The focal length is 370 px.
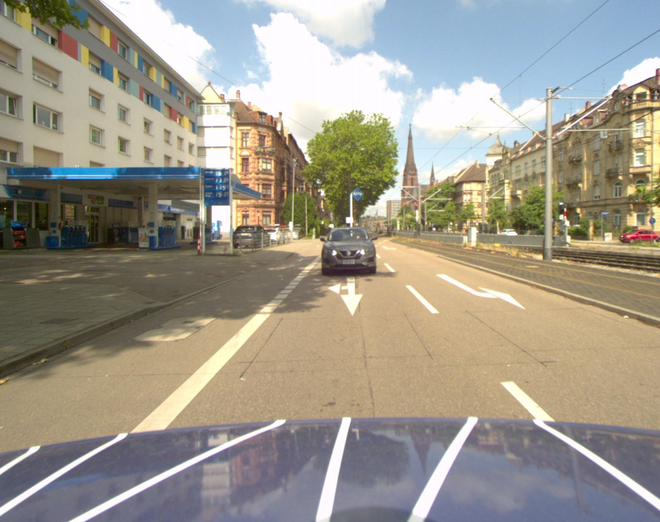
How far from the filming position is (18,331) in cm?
637

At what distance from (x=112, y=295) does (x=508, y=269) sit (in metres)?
12.0

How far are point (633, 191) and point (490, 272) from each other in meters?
47.2

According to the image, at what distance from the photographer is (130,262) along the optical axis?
17.0m

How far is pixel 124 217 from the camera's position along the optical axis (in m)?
33.8

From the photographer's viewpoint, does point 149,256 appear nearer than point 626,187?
Yes

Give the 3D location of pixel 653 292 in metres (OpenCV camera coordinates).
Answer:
(7.42, 0.72, 8.27)

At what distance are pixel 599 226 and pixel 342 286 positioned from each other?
47568 millimetres

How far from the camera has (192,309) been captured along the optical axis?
844 cm

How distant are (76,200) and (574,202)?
63641mm

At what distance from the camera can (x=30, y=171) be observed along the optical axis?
22.0m

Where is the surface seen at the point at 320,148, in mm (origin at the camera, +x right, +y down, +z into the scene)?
(-1233, -16846, 54771)

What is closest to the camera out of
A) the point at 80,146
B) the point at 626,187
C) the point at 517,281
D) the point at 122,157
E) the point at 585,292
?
the point at 585,292

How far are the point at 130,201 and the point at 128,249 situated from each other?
10.2 metres

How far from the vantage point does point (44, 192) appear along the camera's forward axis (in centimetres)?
2476

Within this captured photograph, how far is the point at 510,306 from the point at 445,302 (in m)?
1.33

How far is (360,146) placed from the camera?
5779cm

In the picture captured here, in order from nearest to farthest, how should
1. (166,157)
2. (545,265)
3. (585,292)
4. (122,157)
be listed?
(585,292) → (545,265) → (122,157) → (166,157)

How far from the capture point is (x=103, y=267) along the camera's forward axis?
15.3 metres

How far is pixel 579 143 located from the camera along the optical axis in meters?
54.8

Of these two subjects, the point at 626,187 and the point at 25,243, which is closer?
the point at 25,243

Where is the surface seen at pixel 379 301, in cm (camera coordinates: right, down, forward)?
(115, 90, 842)

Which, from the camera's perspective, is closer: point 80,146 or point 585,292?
point 585,292
